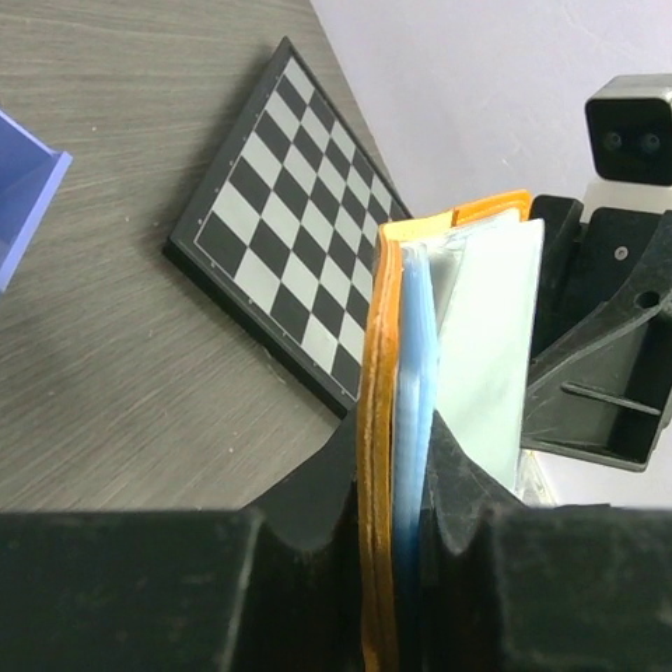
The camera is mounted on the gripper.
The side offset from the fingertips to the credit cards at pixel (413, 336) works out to 0.5 cm right.
